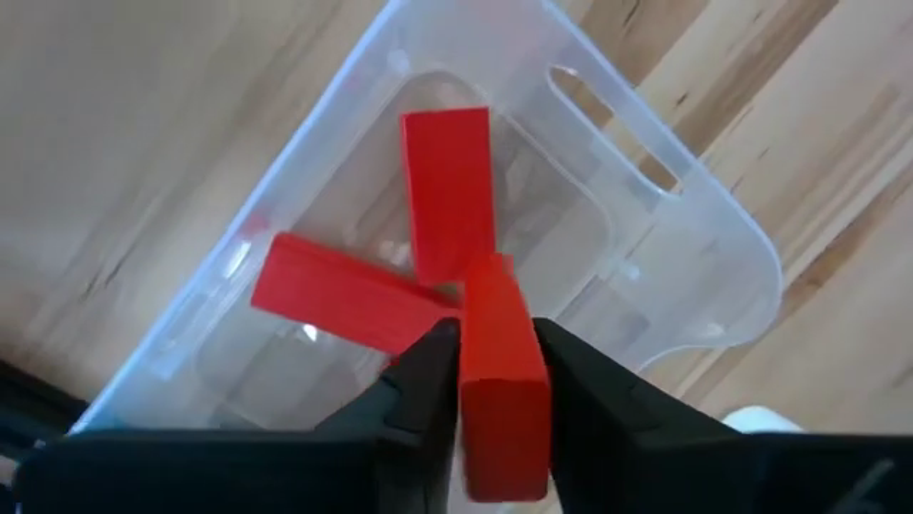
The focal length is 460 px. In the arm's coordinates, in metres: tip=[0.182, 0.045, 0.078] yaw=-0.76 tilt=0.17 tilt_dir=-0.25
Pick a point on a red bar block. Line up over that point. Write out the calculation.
Red bar block: at (505, 387)
Going straight down, the gripper lands at: (464, 272)
Gap right in the picture: about -0.008 m, after correcting for the viewing angle (in raw pixels, the point is right of the landing spot)
Gap up in the picture: about 0.010 m, after correcting for the viewing angle (in raw pixels, the point is below the landing spot)
Picture right, in the arm's axes = (cos(yaw), sin(yaw)) = (cos(-0.76), sin(-0.76)) = (0.725, -0.689)
Picture up, in the arm's axes = (-sin(yaw), cos(yaw)) = (0.689, 0.725)
Move = gap right * picture right + gap up * picture up = -0.008 * (0.725, -0.689) + 0.010 * (0.689, 0.725) = (0.001, 0.013) m
Goal = tip + move = (0.182, 0.045) + (0.001, 0.013) = (0.183, 0.058) m
Length of the move = sqrt(0.001^2 + 0.013^2) = 0.013 m
Already lined up (within 0.02 m)? 0.013 < 0.02, so yes
